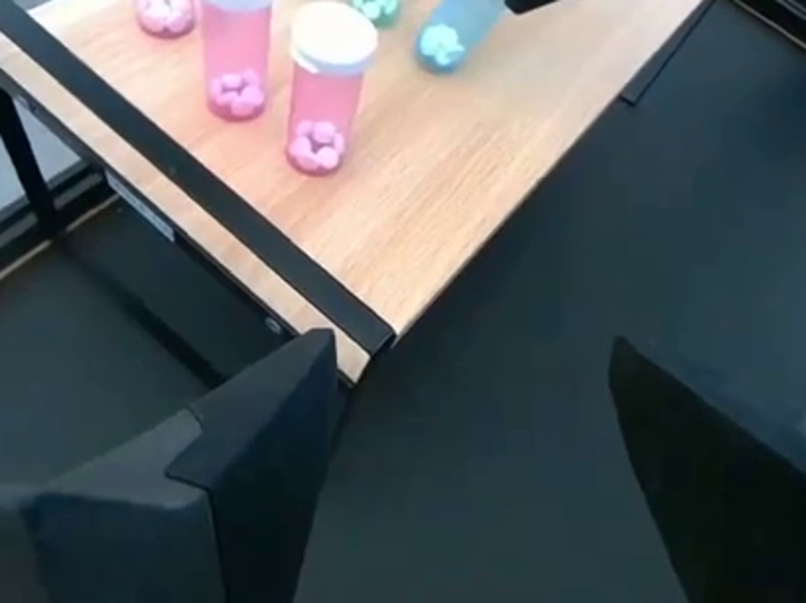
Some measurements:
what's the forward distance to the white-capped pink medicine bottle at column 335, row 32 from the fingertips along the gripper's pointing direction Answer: 109 mm
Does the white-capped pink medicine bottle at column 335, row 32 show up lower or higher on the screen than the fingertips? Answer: higher
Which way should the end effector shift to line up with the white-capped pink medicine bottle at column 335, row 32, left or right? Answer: left
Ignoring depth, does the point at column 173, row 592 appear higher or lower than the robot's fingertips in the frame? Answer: lower
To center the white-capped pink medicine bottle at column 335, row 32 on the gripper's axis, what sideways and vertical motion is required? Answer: left: 34 mm and up: 53 mm
